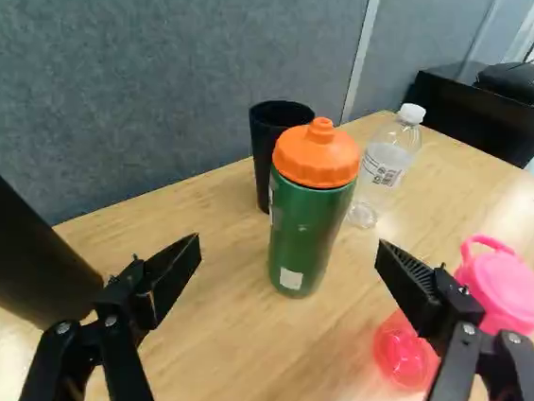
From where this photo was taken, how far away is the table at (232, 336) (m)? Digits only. 0.252
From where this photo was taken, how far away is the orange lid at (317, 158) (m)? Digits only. 0.157
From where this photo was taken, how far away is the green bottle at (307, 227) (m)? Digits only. 0.187
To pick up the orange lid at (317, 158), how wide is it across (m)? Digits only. 0.066
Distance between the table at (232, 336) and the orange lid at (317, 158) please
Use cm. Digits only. 22.3
